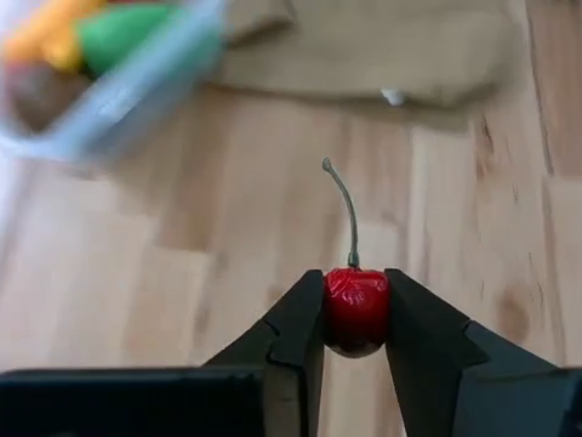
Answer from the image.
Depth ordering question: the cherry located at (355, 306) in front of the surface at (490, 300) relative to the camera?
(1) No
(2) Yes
2

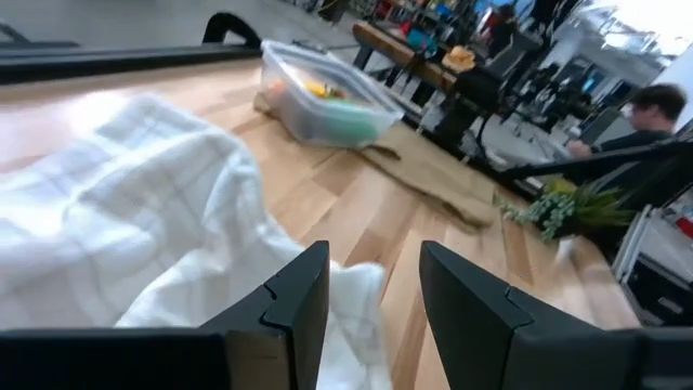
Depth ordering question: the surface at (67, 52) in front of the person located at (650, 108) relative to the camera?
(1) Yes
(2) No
1

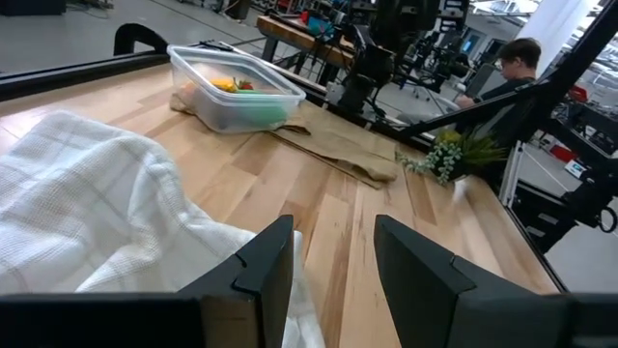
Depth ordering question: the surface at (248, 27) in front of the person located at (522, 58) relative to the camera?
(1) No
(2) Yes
1

